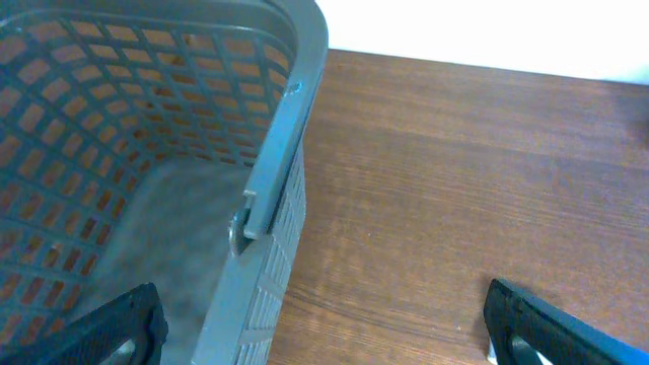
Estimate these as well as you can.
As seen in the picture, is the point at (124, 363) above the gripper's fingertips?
No.

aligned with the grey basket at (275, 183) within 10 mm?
No.

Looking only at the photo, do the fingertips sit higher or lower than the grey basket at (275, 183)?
The fingertips are lower in the photo.

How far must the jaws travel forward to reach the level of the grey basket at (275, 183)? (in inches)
Close to 2.7 in.

